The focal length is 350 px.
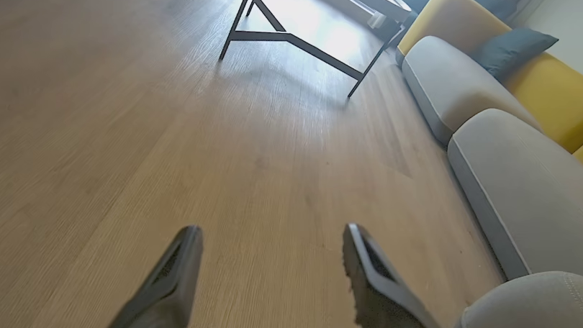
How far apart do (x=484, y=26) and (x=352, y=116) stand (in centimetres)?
163.8

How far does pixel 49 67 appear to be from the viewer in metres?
0.875

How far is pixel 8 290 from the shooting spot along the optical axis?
47.7cm

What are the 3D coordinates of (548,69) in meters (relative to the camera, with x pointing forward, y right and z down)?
(2.133, 1.518, -0.561)

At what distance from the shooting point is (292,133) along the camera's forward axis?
1226 millimetres

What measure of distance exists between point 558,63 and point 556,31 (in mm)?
751

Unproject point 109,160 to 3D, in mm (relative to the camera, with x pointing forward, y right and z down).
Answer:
(749, -392, -7)

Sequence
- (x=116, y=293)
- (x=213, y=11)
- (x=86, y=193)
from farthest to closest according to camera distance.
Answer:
(x=213, y=11) → (x=86, y=193) → (x=116, y=293)

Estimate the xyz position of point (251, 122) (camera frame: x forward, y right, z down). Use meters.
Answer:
(1.147, -0.131, -0.132)

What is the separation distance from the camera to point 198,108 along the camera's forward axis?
1.054m

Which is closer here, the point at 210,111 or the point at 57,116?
the point at 57,116

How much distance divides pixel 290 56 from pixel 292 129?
0.682 metres

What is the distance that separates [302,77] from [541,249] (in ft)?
3.765

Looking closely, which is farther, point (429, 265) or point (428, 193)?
point (428, 193)

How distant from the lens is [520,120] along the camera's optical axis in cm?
158.1

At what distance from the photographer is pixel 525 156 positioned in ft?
4.330

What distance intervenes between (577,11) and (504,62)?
31.67 inches

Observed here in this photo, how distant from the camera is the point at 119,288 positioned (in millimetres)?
556

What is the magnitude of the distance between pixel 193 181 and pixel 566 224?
1088mm

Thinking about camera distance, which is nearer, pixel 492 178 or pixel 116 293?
pixel 116 293

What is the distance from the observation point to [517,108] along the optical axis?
1.857 m

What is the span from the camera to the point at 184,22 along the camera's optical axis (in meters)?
1.470

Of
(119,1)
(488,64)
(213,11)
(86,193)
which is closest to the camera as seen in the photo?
(86,193)
